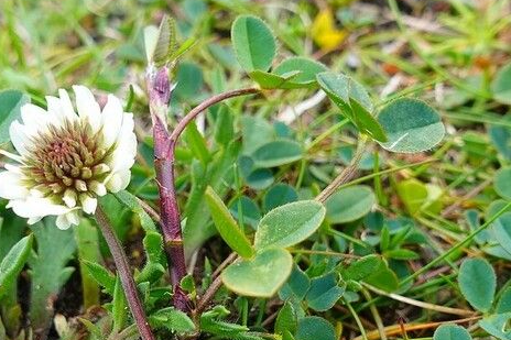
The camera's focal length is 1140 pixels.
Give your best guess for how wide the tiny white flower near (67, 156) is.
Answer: 1.8 cm
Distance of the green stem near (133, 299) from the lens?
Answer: 13.4 cm
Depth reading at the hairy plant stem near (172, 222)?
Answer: 13.5 cm
